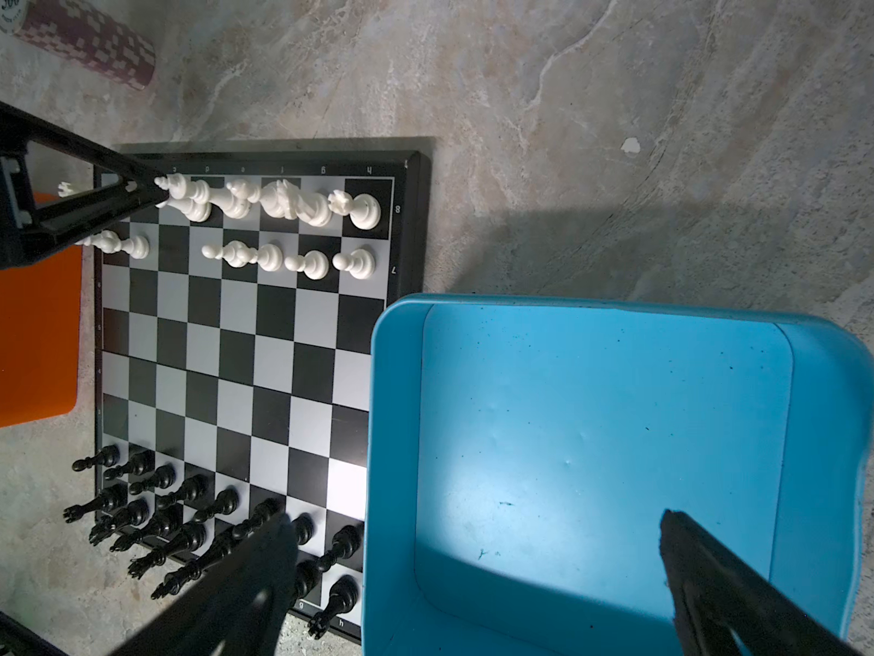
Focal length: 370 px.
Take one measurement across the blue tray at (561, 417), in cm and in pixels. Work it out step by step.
True size ≈ 18.4 cm
Opposite edges: (368, 473), (861, 492)
Size in pixels = √((861 - 368)² + (492 - 473)²) = 493 px
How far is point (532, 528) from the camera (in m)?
0.21
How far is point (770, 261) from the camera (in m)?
0.17
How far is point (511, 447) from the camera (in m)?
0.21
